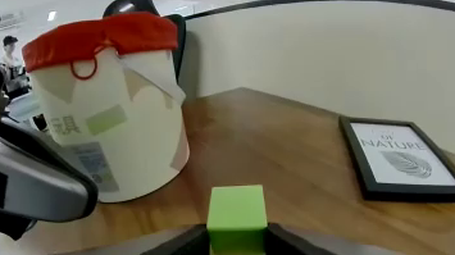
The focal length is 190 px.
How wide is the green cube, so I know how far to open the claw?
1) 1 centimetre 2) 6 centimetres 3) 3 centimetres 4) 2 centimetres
3)
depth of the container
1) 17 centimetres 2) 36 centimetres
1)
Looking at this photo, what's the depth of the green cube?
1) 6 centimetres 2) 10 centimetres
2)
